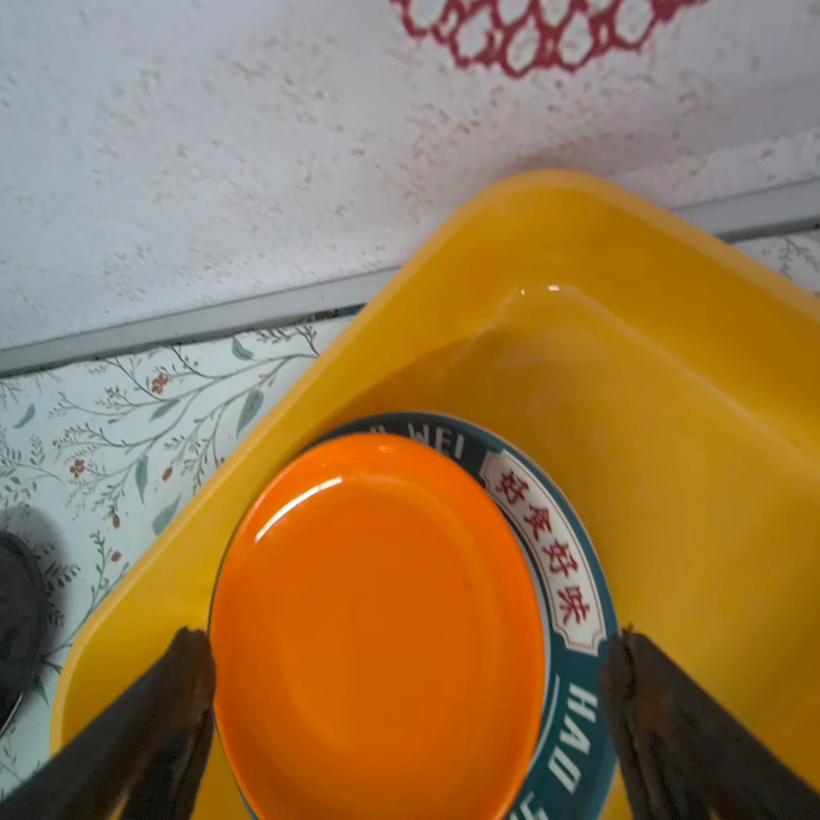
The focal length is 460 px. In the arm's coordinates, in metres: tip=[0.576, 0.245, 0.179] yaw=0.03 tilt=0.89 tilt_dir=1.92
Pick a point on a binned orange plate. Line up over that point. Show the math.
Binned orange plate: at (378, 627)
Going straight down, the gripper lands at: (496, 628)
Offset right in the picture ≈ -0.053 m
Offset up in the picture ≈ -0.001 m
Picture right, in the arm's axes = (cos(yaw), sin(yaw)) = (cos(0.03), sin(0.03)) = (1.000, 0.030)
Picture up, in the arm's axes = (-sin(yaw), cos(yaw)) = (-0.030, 1.000)
Move = offset right * picture right + offset up * picture up = -0.053 * (1.000, 0.030) + (-0.001) * (-0.030, 1.000) = (-0.053, -0.003) m
New position = tip + move = (0.576, 0.245) + (-0.053, -0.003) = (0.523, 0.242) m
Distance to move = sqrt((-0.053)^2 + (-0.003)^2) = 0.053 m
Lined up before the move (within 0.02 m)? 0.053 >= 0.02, so no
